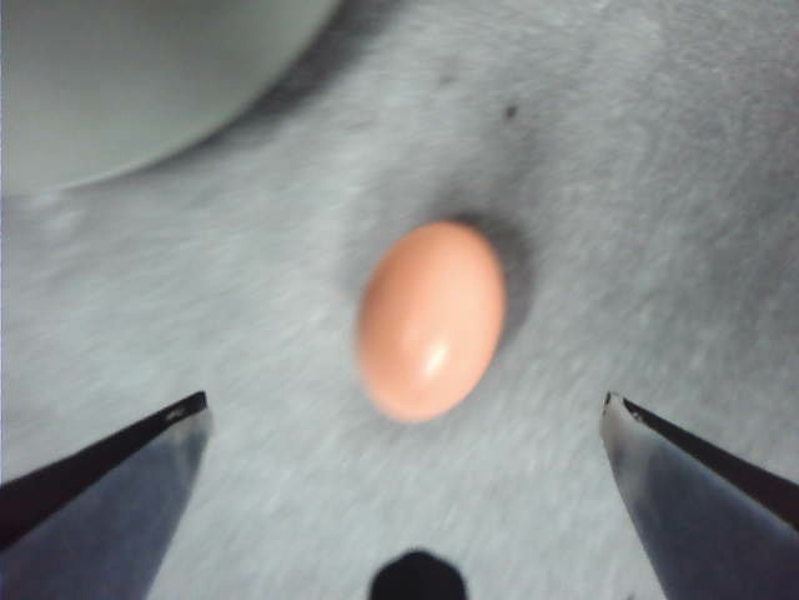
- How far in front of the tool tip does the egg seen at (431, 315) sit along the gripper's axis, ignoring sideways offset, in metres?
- Approx. 0.03 metres.
